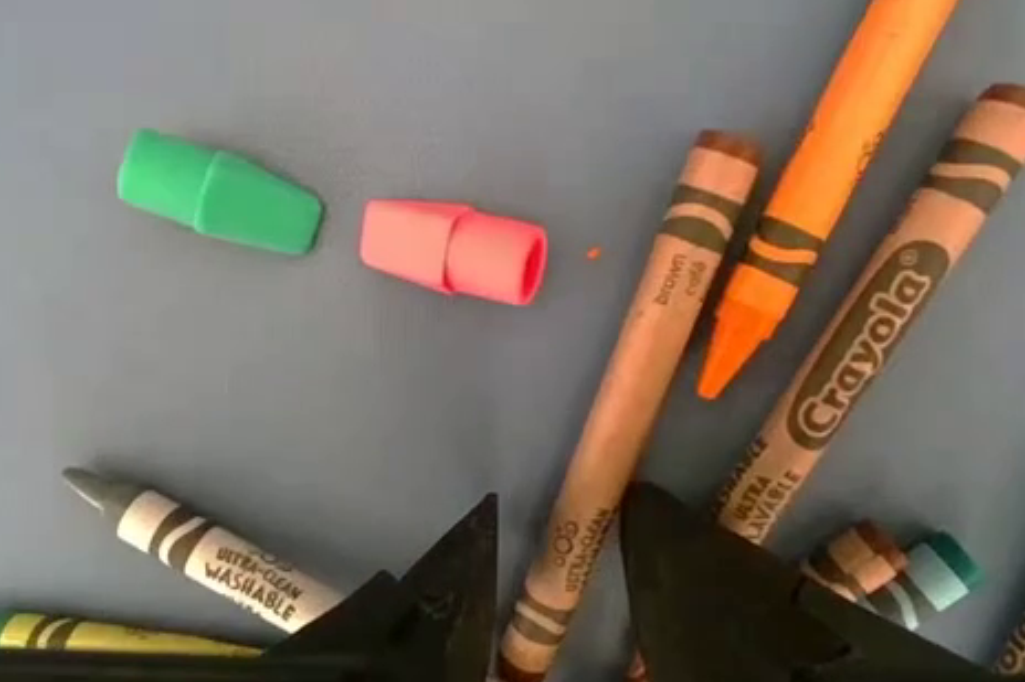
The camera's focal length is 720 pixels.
the green stub at (217, 195) camera distance: 4 inches
direct distance the pink stub at (456, 248)–the orange crayon at (831, 166): 2 inches
Euclidean distance the brown crayon at (621, 407) to the green stub at (217, 195): 2 inches
